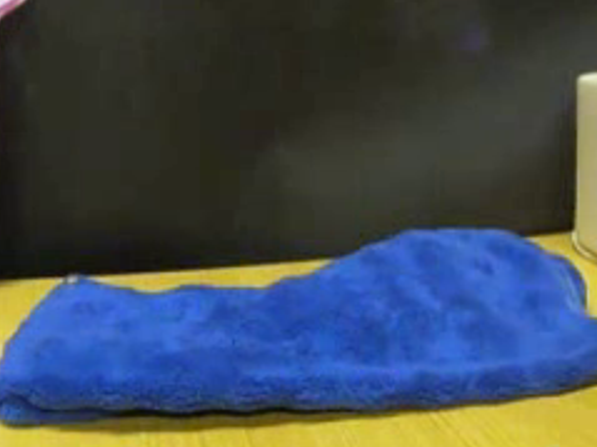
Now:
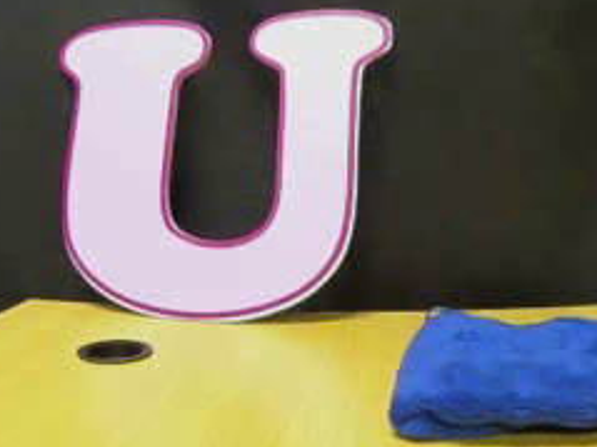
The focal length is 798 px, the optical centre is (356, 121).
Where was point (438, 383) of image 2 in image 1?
[28, 363]
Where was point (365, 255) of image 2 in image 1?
[10, 221]
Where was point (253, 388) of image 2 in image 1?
out of view
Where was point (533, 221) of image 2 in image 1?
[177, 180]
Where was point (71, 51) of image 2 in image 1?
out of view
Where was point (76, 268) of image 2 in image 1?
out of view
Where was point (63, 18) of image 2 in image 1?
out of view
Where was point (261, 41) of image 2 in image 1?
out of view
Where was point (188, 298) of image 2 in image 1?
out of view
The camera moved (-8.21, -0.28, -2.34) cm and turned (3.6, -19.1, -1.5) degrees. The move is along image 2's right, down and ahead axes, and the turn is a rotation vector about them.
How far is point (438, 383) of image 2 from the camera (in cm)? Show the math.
Same point in image 1: (28, 363)
Lens distortion: too large to triangulate
Depth by eye ~ 39.0 cm
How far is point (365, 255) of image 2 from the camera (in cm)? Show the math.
Same point in image 1: (10, 221)
Lens distortion: too large to triangulate
Depth by eye ~ 66.2 cm
